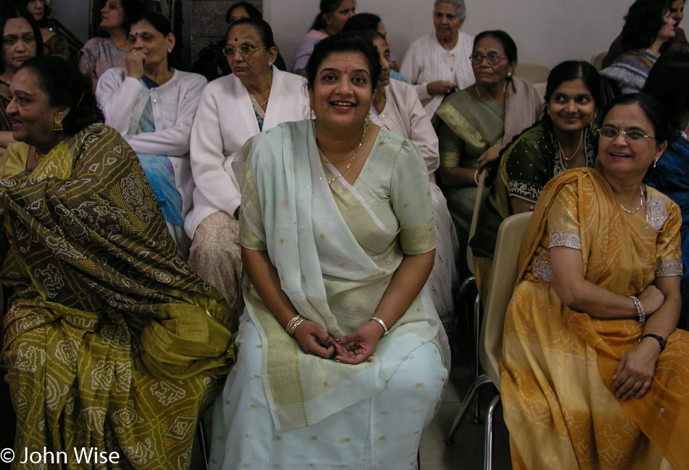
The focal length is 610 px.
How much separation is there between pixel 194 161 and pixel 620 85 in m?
2.42

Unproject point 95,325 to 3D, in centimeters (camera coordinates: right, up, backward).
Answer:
(-77, -28, -187)

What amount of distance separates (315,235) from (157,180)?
3.98 feet

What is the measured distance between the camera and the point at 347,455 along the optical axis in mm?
1731

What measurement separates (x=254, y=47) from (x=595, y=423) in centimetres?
208

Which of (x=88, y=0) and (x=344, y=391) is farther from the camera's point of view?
(x=88, y=0)

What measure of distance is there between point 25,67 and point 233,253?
3.16 ft

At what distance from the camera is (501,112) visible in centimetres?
315

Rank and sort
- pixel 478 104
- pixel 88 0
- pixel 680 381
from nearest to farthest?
pixel 680 381, pixel 478 104, pixel 88 0

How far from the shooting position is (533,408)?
1707 millimetres

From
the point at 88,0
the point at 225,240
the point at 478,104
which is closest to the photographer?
the point at 225,240

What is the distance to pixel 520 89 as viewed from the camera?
3.19 meters

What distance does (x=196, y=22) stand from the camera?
4094 mm

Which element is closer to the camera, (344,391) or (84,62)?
(344,391)

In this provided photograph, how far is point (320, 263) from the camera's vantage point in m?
1.87

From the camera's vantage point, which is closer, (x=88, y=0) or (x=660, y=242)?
(x=660, y=242)

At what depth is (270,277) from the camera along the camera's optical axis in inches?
74.8

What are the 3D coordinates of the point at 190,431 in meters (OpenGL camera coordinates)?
(-0.46, -0.59, -1.81)

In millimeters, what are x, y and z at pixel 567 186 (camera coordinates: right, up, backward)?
(674, 147, -1837)

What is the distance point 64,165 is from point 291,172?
29.8 inches

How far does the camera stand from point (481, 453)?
7.22 ft

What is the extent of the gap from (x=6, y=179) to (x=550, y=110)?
193 cm

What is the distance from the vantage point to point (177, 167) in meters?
2.89
